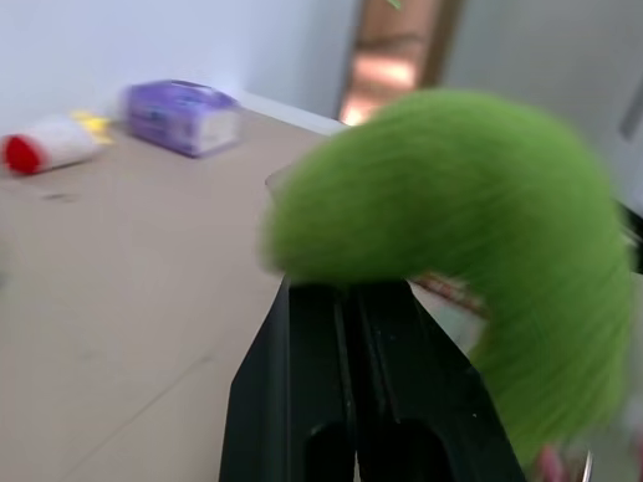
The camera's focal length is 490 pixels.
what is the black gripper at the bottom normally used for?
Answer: it's used for grabbing and moving objects.
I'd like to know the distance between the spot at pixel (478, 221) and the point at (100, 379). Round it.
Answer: 11 inches
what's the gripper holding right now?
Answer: a fuzzy, curved green object
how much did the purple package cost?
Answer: can't tell from the photo
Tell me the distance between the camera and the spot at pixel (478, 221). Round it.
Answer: 3 inches
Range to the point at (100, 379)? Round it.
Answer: 12 inches
